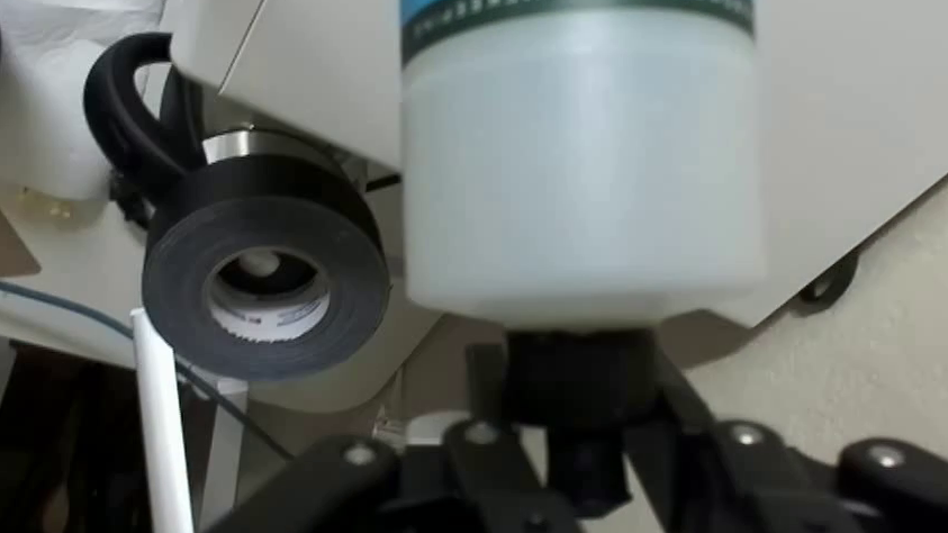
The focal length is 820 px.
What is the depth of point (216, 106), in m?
0.589
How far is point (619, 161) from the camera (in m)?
0.120
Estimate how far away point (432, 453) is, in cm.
12.8
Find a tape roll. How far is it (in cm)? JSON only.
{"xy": [263, 274], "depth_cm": 54.0}
